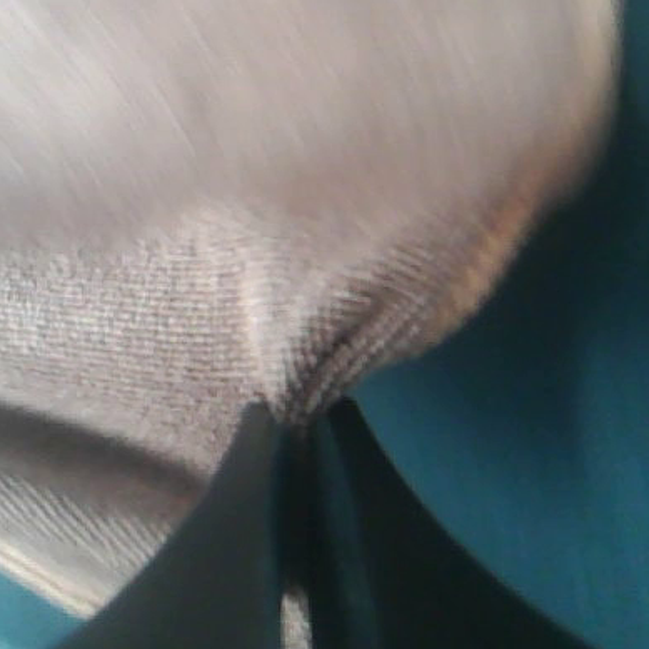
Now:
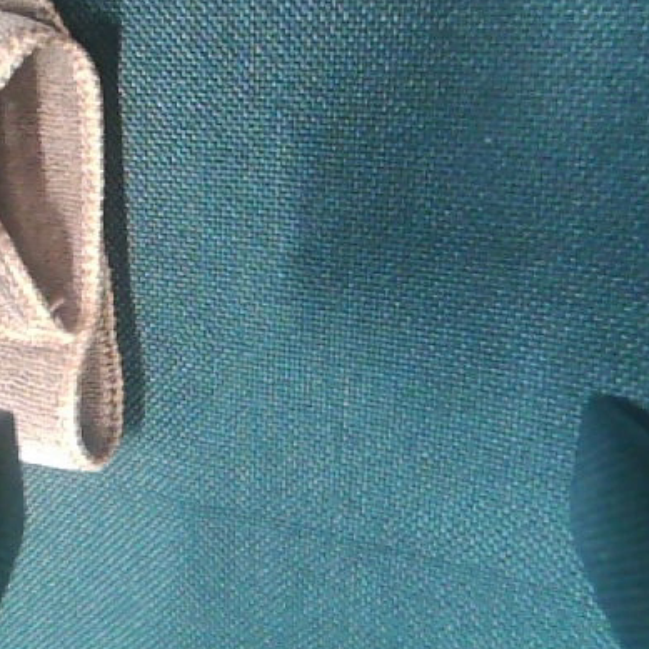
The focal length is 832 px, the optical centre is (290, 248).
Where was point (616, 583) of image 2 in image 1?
on the gripper
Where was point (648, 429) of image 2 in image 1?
on the gripper
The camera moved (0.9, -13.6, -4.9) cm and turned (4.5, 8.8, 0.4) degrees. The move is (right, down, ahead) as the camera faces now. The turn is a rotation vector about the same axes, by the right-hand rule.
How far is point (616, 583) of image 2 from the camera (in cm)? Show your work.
Match in image 1: it moves with the camera, so can't triangulate
Estimated depth ≈ 10.7 cm
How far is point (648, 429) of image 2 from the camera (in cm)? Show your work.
Match in image 1: it moves with the camera, so can't triangulate
Estimated depth ≈ 10.5 cm
